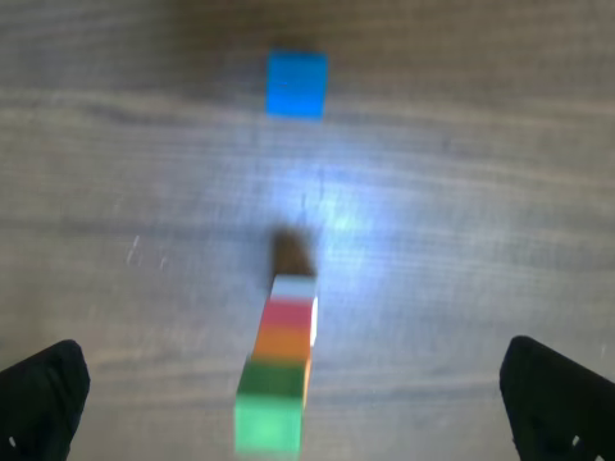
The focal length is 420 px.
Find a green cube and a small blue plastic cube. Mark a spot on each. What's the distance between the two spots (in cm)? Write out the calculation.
Green cube: pixel (270, 384), depth ≈ 16.8 cm
Small blue plastic cube: pixel (296, 69), depth ≈ 18.7 cm
Gap across the image ≈ 13.4 cm
Depth gap = 18.7 − 16.8 = 1.9 cm
Straight-line distance = √(gap across the image² + depth gap²) = √(13.4² + 1.9²) = 13.5 cm
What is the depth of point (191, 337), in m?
0.272
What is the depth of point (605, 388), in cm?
6.6
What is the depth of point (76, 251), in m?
0.255
